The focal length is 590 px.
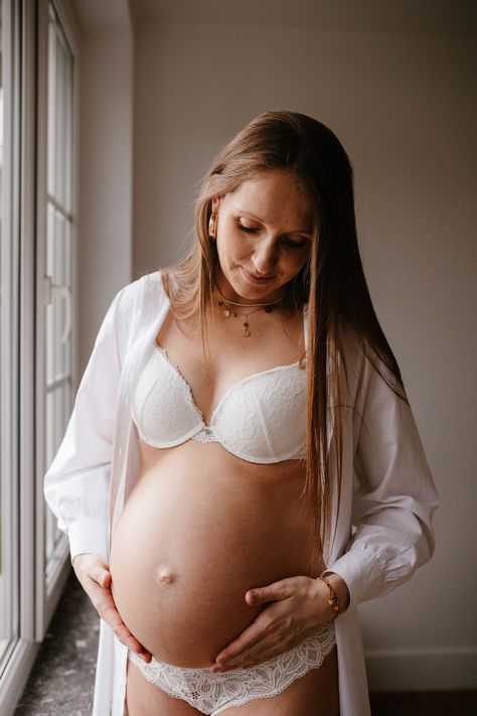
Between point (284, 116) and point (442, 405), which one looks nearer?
point (284, 116)

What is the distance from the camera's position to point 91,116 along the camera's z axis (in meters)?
2.20

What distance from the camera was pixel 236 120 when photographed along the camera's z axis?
235 cm

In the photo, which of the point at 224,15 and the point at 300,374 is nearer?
the point at 300,374

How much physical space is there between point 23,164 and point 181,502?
99cm

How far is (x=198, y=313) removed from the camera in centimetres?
113

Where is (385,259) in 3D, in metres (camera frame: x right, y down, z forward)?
(0.60, -0.40, 2.43)

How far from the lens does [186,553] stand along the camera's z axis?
3.24 ft

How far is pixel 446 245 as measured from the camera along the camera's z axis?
2453 millimetres

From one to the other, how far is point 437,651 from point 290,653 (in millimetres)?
1826

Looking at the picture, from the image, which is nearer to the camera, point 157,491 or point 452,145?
point 157,491

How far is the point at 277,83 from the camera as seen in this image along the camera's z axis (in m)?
2.36

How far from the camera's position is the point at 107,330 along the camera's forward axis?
115 centimetres

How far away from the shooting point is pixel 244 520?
100cm

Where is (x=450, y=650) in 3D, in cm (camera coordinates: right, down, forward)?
(90, 123, 251)

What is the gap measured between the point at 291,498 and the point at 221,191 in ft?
1.81

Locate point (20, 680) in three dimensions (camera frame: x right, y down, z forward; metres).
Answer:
(-0.56, 0.83, 1.53)

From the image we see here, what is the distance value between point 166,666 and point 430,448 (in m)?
1.74

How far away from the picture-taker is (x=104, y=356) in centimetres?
115

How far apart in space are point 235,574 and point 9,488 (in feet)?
2.81

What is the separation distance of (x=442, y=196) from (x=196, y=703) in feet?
6.88
